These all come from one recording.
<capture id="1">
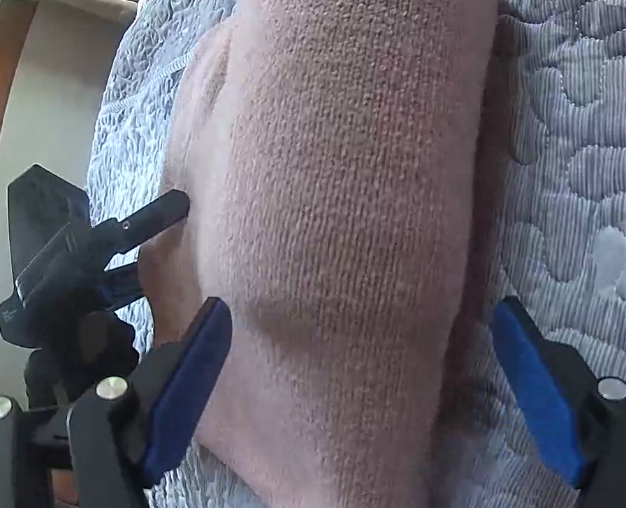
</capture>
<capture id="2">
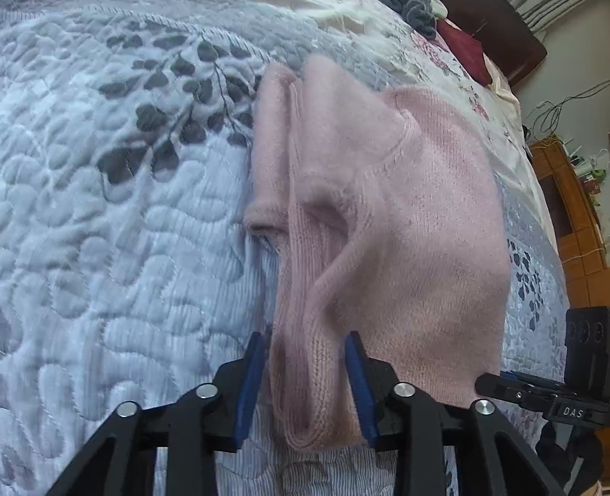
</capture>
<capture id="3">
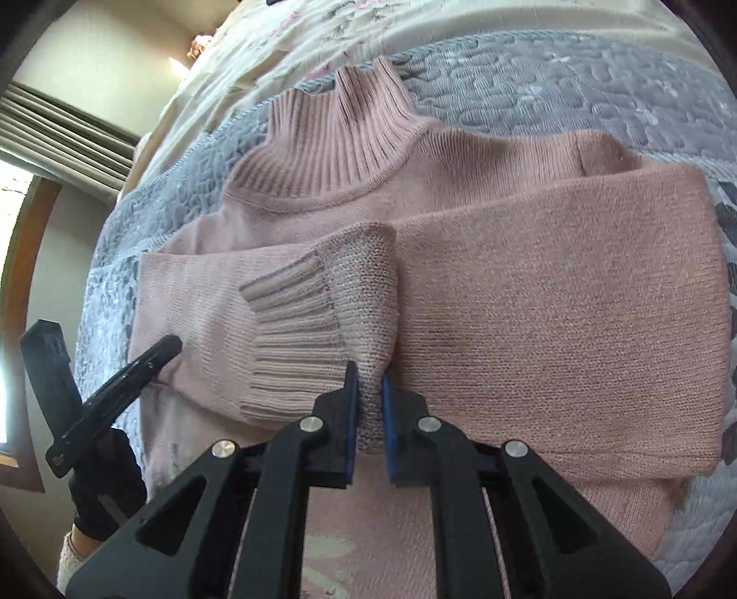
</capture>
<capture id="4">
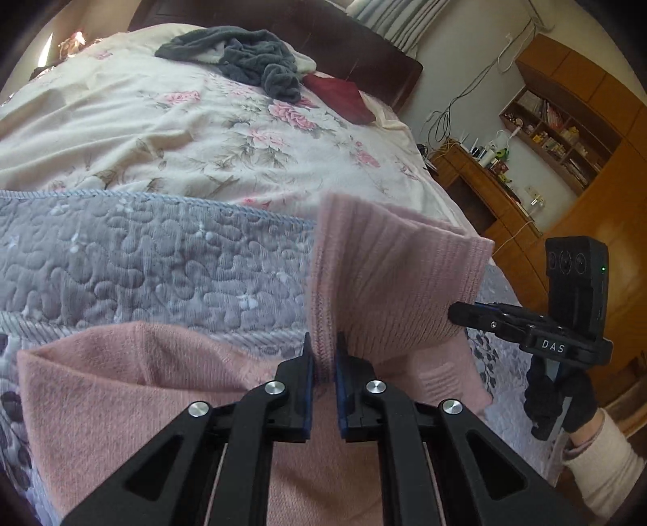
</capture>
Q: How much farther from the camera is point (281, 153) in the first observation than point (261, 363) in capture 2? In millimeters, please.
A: 26 millimeters.
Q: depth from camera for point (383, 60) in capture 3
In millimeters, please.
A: 190 millimeters.
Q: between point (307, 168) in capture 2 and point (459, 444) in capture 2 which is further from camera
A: Point (307, 168) in capture 2.
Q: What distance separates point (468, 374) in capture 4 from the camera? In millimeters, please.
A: 297 millimeters.
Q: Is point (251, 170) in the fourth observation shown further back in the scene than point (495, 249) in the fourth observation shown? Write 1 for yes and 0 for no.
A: 0
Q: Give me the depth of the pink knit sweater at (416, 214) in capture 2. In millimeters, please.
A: 154 millimeters.
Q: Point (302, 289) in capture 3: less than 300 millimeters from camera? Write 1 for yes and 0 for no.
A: 1
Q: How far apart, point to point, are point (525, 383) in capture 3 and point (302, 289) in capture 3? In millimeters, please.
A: 117 millimeters.
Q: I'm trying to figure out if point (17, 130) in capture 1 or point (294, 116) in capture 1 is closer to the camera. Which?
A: Point (294, 116) in capture 1.
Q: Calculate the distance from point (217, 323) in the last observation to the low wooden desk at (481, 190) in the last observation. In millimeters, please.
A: 2071 millimeters.
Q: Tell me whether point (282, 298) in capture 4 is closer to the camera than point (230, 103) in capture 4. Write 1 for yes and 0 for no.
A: 1
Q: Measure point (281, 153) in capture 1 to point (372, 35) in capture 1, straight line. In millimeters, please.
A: 44 millimeters.
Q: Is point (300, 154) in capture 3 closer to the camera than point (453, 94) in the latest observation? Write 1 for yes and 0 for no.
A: 1
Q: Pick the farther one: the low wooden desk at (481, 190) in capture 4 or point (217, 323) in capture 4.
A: The low wooden desk at (481, 190) in capture 4.
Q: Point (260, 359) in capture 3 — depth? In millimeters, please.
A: 162 millimeters.
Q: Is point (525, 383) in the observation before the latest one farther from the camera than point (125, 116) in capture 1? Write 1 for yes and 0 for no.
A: 0
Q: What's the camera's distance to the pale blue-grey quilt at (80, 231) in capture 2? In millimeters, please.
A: 99 millimeters.
